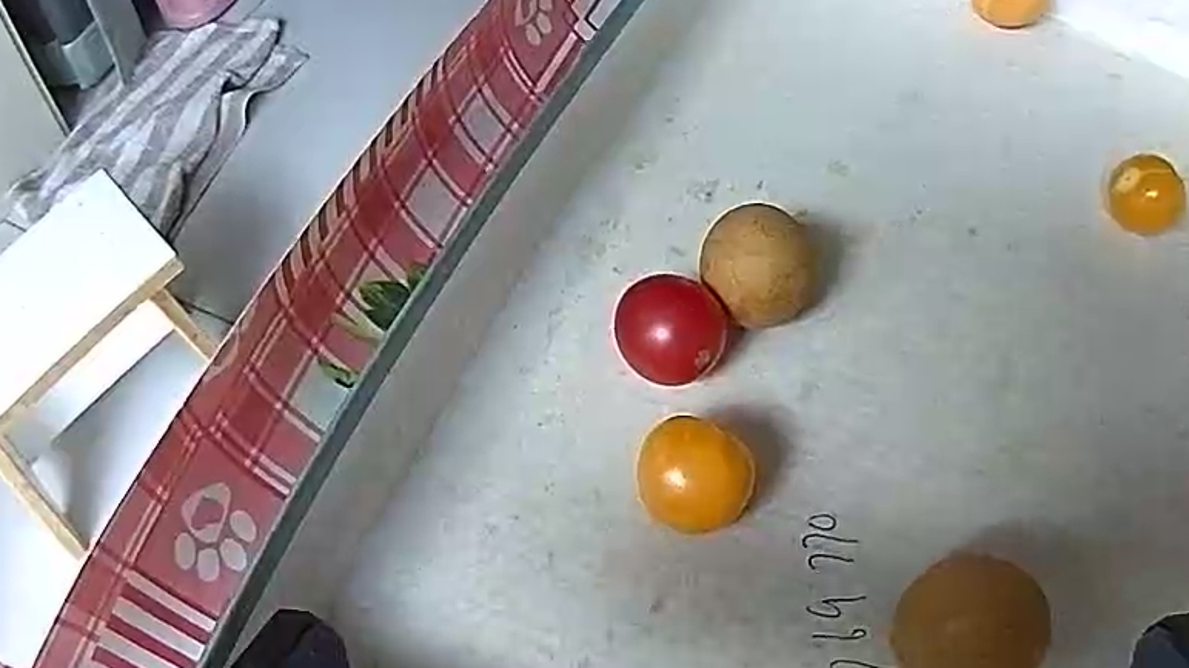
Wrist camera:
If the fingers spread to 4.2 centimeters, is the red cherry tomato at (672,325) narrow enough for them? True or false? true
To move the red cherry tomato at (672,325) onto the spot where the small orange tomato-like fruit at (690,471) is, which way and how far in camera left/right, up/down and forward/back? [cm] Round it. Use signs: + is right and up and forward. [0, -3, -2]
if the fingers only open to 0.9 centimeters, is the small orange tomato-like fruit at (690,471) narrow enough for them? True or false? false
